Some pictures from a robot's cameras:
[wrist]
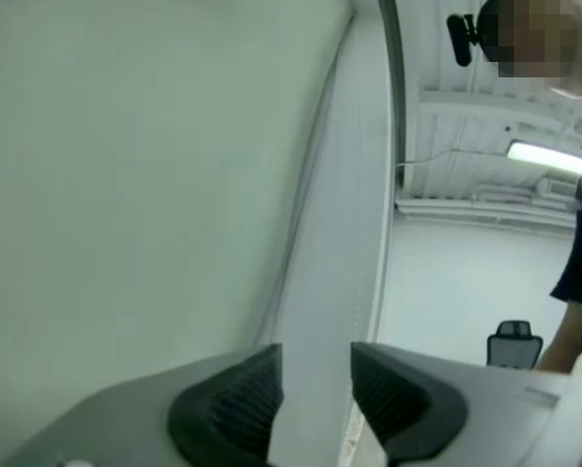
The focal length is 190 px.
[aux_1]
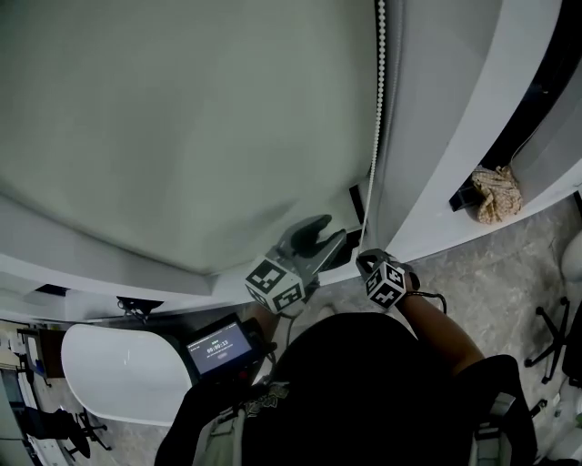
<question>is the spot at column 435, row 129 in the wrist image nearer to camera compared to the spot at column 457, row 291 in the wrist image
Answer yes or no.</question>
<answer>yes</answer>
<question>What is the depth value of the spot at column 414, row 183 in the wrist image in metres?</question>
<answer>2.21 m</answer>
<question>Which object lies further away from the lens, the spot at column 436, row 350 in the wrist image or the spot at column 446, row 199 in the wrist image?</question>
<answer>the spot at column 446, row 199 in the wrist image</answer>
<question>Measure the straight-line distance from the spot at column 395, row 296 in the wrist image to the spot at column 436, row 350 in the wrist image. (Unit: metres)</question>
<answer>0.82 m</answer>
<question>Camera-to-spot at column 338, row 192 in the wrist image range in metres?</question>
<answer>0.30 m</answer>
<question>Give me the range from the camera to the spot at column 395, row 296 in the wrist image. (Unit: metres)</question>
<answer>2.04 m</answer>
